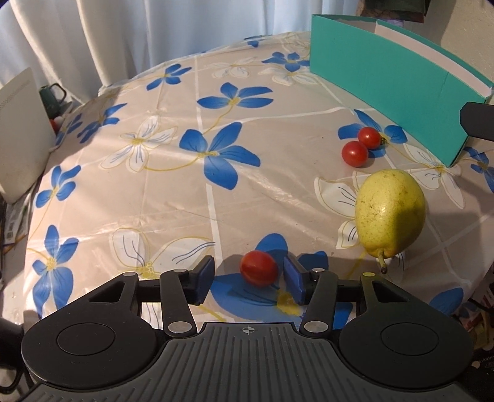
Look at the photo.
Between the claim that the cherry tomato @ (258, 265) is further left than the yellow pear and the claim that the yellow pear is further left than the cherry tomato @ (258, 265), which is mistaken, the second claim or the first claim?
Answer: the second claim
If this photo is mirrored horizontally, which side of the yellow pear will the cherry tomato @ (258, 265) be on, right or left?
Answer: right
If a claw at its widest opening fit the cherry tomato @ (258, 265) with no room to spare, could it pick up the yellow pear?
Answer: no
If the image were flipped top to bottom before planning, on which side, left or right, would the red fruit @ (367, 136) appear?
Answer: right
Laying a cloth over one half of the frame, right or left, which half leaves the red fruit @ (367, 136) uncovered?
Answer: left
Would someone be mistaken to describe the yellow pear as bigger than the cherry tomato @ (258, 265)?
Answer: no
